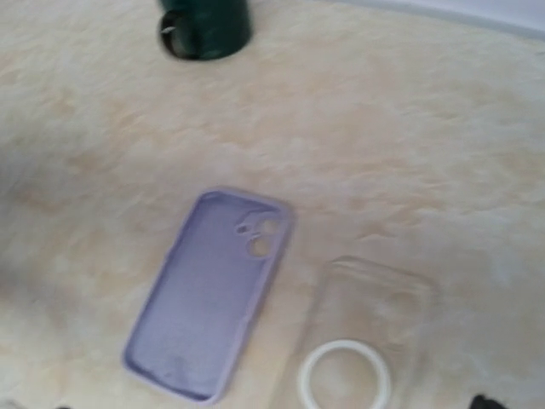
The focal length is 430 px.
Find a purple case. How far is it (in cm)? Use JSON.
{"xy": [186, 342], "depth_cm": 28.2}
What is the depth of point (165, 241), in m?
0.327
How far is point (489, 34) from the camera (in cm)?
39.8
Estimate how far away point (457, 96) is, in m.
0.361
